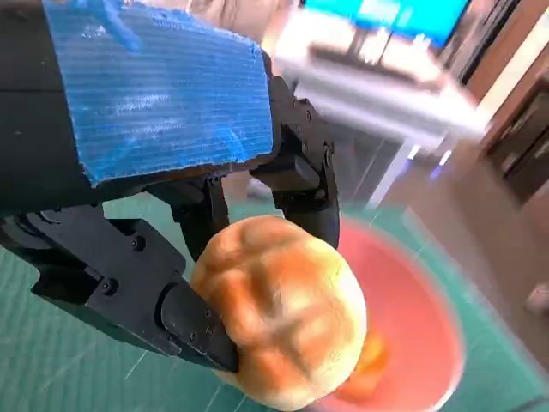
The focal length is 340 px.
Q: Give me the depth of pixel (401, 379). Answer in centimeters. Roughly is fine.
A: 28
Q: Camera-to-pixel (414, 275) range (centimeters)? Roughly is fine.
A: 34
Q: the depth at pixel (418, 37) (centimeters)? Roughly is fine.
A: 106
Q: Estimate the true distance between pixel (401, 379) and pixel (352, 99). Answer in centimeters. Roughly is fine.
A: 82
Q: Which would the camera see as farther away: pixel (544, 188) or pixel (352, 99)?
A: pixel (544, 188)
